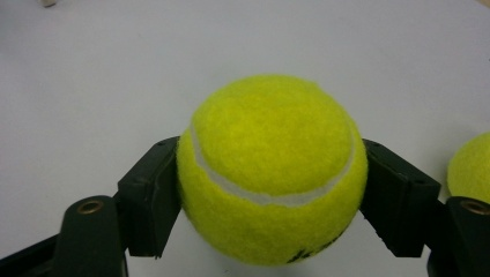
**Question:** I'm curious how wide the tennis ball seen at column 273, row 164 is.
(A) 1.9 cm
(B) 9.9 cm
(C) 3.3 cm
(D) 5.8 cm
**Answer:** (D) 5.8 cm

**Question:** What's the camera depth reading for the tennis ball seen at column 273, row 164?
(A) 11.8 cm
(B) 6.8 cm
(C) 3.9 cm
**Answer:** (B) 6.8 cm

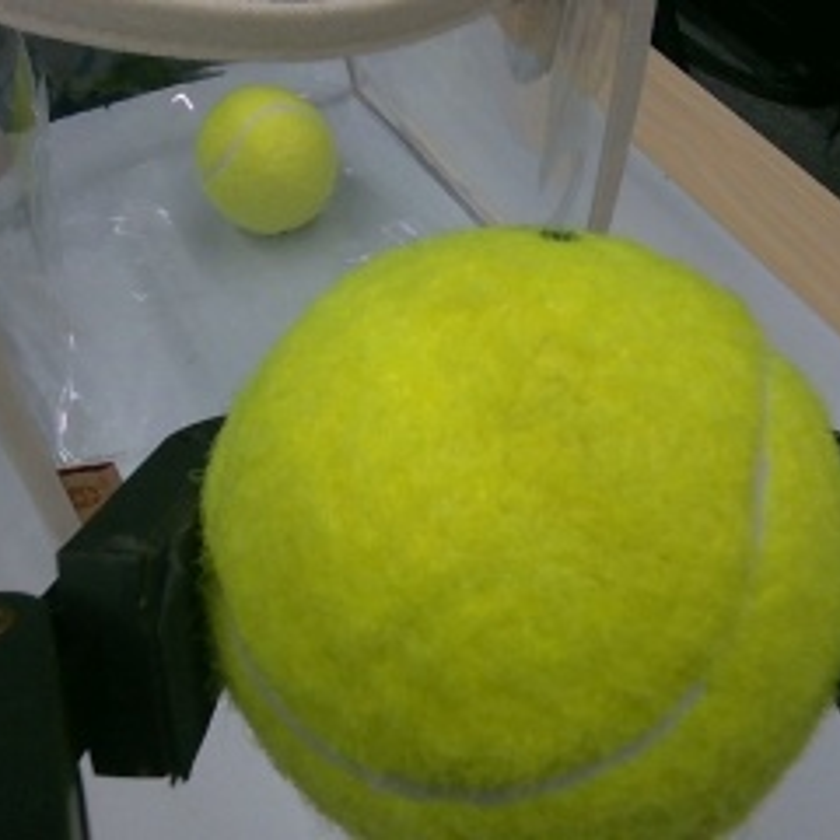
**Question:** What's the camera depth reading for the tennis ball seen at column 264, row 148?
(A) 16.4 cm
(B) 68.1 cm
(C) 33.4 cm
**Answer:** (C) 33.4 cm

